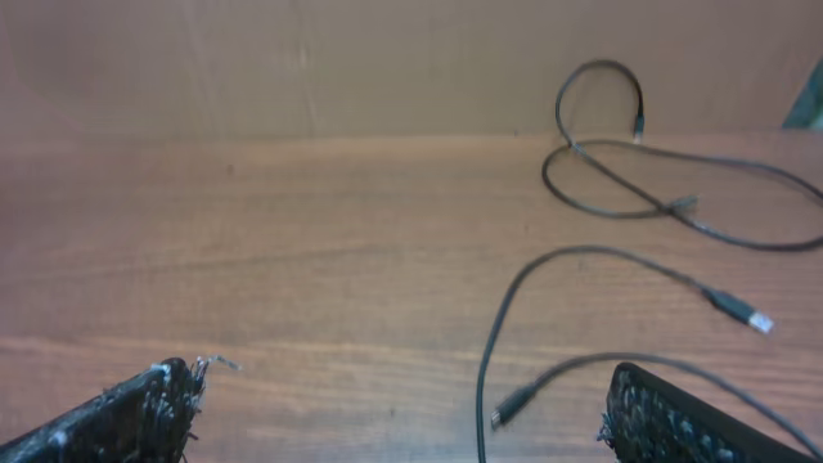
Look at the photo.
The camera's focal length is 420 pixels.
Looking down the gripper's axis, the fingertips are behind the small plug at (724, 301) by 20.3 cm.
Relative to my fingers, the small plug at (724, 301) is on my right.
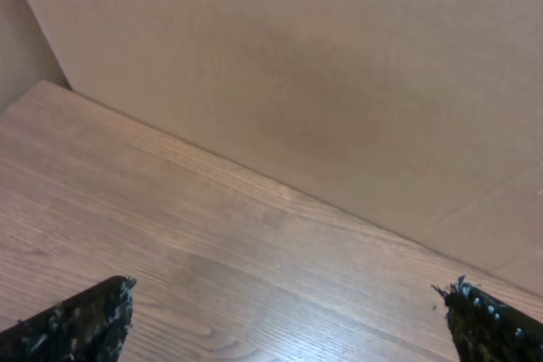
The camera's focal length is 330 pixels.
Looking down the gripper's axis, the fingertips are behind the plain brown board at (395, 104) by 29.2 cm.
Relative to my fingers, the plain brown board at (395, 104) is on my right.
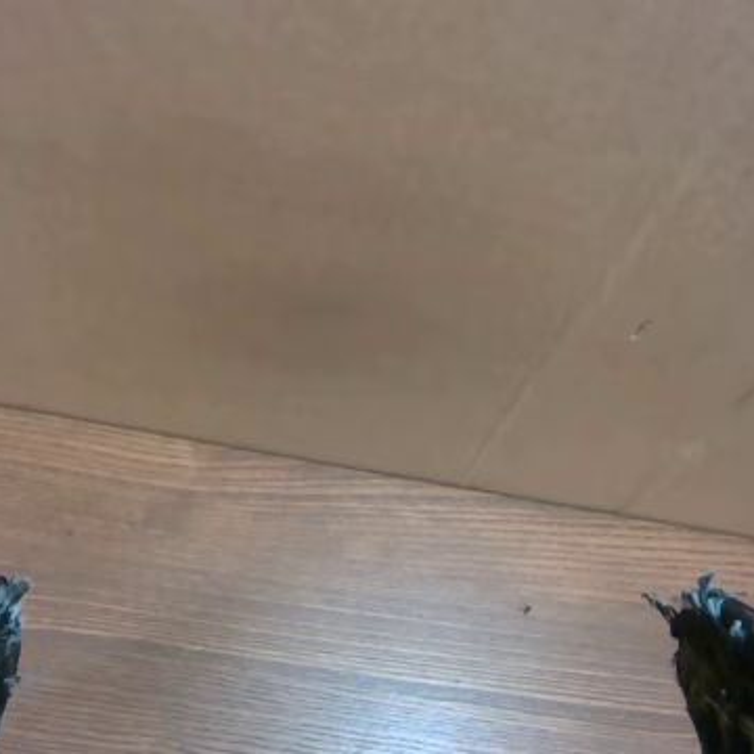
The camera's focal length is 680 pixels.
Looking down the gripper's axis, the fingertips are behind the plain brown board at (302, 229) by 30.6 cm.
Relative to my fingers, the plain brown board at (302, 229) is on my left.
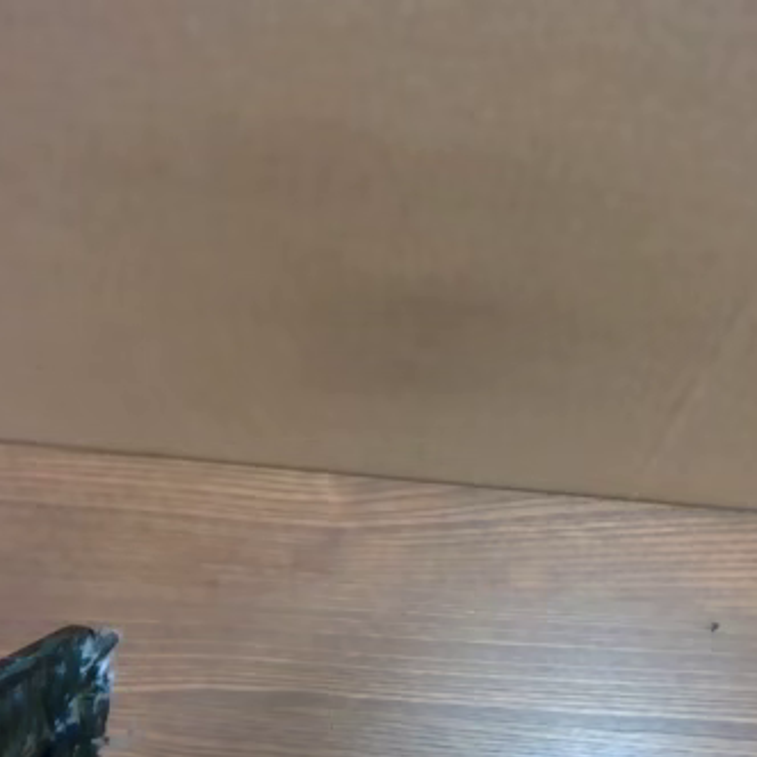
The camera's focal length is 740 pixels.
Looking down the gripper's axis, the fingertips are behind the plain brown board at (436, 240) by 31.1 cm.
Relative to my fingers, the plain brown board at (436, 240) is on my left.
